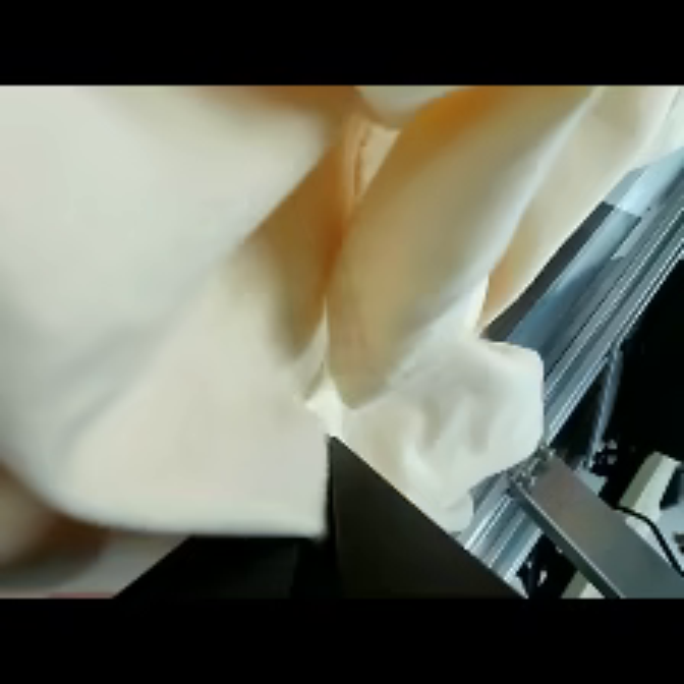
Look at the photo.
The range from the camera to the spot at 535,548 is 54 cm.
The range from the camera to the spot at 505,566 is 51 cm.
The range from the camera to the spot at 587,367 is 45 cm.
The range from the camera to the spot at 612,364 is 47 cm.
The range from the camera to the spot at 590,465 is 56 cm.
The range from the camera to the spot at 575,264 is 39 cm.
